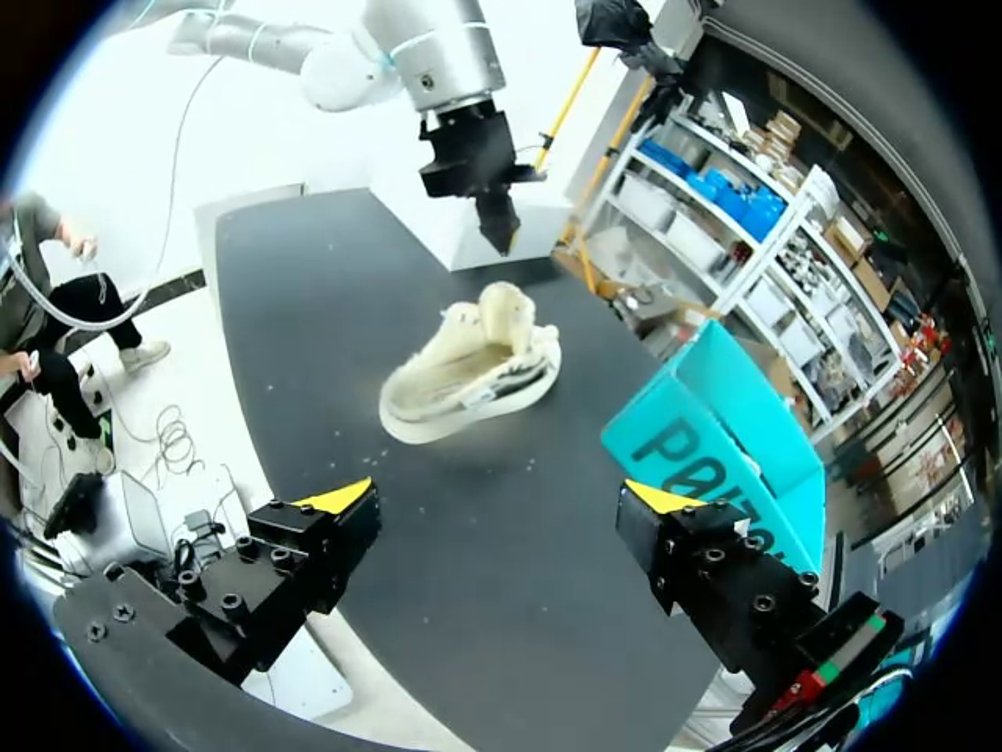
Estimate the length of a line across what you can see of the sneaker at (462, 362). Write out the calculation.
True span ≈ 12.6 cm
Opposite edges: (441, 324), (492, 417)
Apparent span = √((492 − 441)² + (417 − 324)²) = 106 px
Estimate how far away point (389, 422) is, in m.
0.33
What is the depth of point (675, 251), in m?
1.95
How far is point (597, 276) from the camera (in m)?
2.36
